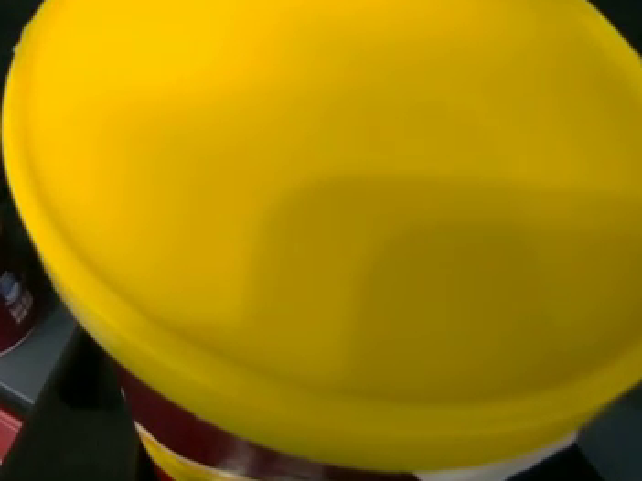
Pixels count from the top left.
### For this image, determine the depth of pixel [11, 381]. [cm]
27.7 centimeters, roughly.

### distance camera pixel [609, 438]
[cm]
Pixel [609, 438] sits about 29.7 centimeters away.

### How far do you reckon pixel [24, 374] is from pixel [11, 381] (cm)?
Roughly 0.7 centimeters.

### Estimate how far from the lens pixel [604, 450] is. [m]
Maybe 0.294 meters.

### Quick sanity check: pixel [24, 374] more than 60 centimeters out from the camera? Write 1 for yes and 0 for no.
0

